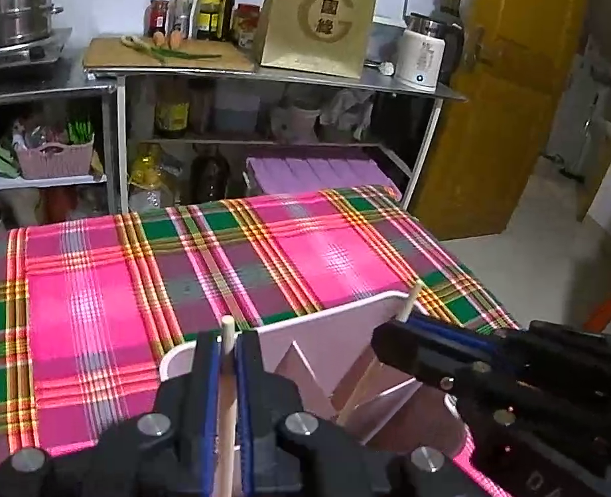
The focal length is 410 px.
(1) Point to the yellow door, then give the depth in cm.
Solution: x=515, y=48, 133.3 centimeters
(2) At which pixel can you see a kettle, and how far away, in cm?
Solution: x=422, y=51, 112.3 centimeters
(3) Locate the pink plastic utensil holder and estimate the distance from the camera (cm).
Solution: x=316, y=333, 21.5 centimeters
